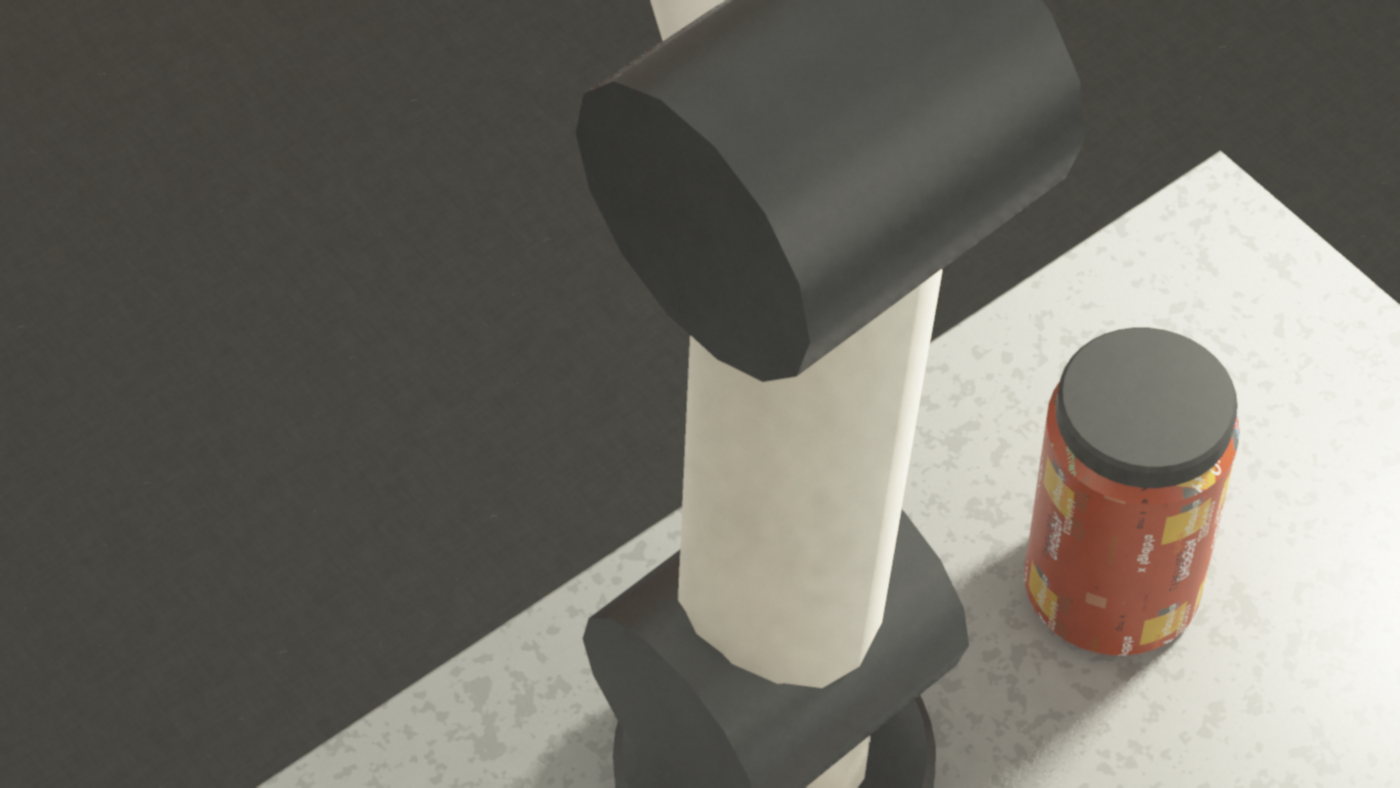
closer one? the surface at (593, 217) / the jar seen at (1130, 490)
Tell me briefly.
Going with the jar seen at (1130, 490).
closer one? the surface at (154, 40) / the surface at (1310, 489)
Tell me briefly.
Going with the surface at (1310, 489).
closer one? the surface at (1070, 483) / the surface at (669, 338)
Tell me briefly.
Going with the surface at (1070, 483).
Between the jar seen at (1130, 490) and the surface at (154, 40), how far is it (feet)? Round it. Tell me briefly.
Just about 5 ft.
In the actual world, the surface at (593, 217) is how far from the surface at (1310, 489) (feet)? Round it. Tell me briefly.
4 ft or so.
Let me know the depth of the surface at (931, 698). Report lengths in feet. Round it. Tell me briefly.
Estimated at 4 ft.
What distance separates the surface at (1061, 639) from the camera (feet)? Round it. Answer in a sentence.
I'd say 4 ft.
